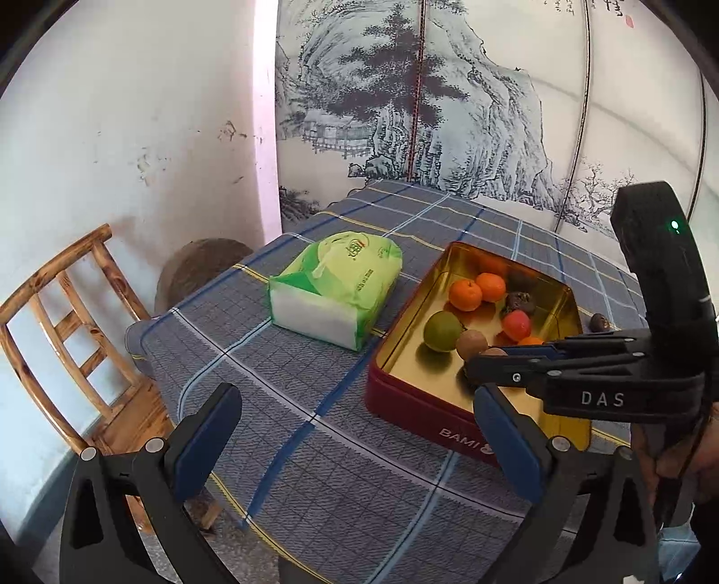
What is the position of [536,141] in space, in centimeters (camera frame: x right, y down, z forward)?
(50.7, -46.6, 56.3)

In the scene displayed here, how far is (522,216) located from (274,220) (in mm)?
928

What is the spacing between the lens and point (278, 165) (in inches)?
35.79

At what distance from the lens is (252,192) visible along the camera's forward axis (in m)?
0.959

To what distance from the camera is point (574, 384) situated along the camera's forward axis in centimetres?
8.5

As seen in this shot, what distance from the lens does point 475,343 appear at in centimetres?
18.2

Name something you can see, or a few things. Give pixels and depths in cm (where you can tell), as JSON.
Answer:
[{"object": "wooden chair", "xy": [72, 324]}, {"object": "green tissue pack", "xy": [335, 288], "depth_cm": 22.8}]

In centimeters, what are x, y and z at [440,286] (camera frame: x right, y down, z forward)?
(9.9, -2.3, 32.5)

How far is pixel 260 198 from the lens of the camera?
39.92 inches

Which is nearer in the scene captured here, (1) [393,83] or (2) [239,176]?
(1) [393,83]

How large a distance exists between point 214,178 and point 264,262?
666mm

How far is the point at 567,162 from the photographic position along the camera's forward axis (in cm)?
55.3

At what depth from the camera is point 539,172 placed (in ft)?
2.009

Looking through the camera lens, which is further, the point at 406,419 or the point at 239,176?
the point at 239,176

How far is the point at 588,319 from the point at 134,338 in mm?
645

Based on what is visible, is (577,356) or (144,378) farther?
(144,378)

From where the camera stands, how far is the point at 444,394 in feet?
0.713

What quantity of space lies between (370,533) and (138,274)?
0.867 metres
